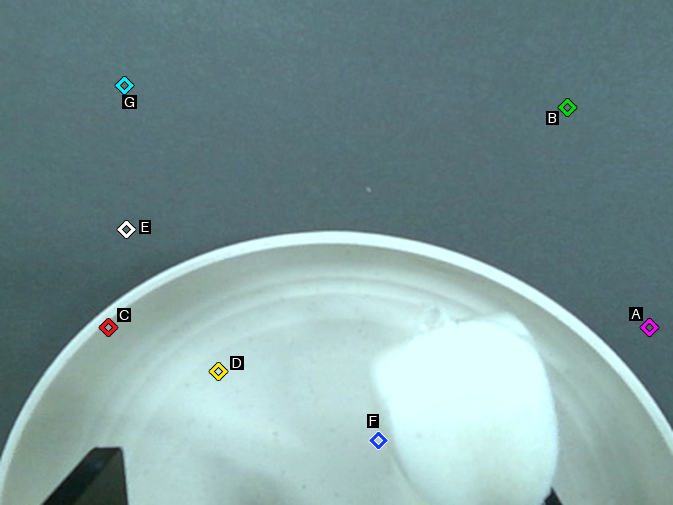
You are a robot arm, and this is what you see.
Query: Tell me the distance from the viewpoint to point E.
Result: In camera coordinates, point E has a depth of 198 mm.
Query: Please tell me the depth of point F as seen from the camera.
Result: Point F is at a depth of 188 mm.
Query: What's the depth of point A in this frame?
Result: The distance from the camera to point A is 180 mm.
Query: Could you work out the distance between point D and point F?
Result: As the crow flies, point D to point F is 52 mm.
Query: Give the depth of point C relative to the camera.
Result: The distance between the lens and point C is 172 mm.
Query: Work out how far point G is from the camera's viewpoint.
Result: Point G lies at roughly 194 mm from the camera.
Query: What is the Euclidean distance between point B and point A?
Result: Measured point to point, point B and point A are 68 mm apart.
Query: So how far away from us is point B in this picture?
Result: Point B appears at a camera distance of 178 mm.
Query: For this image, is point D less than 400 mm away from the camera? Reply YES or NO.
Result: YES
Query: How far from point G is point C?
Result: The estimated distance from point G to point C is 74 mm.
